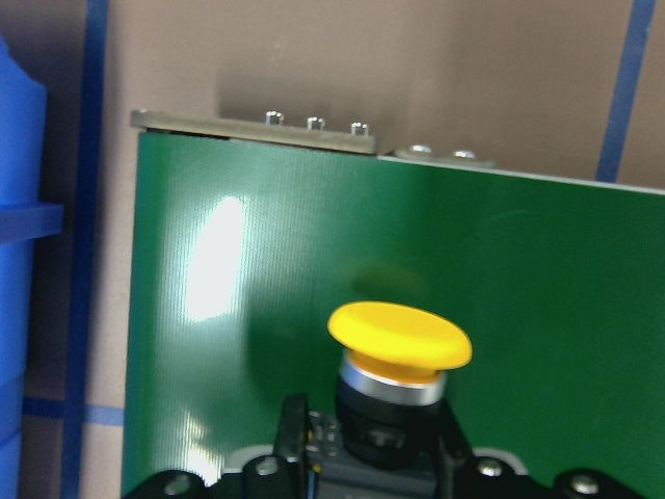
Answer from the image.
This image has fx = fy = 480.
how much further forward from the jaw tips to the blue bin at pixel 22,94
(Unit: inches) ~1.6 inches
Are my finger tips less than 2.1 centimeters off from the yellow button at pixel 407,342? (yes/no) No
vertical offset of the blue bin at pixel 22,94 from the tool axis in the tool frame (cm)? 11.6 centimeters up
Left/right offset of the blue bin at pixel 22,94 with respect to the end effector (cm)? 13.6 centimeters left
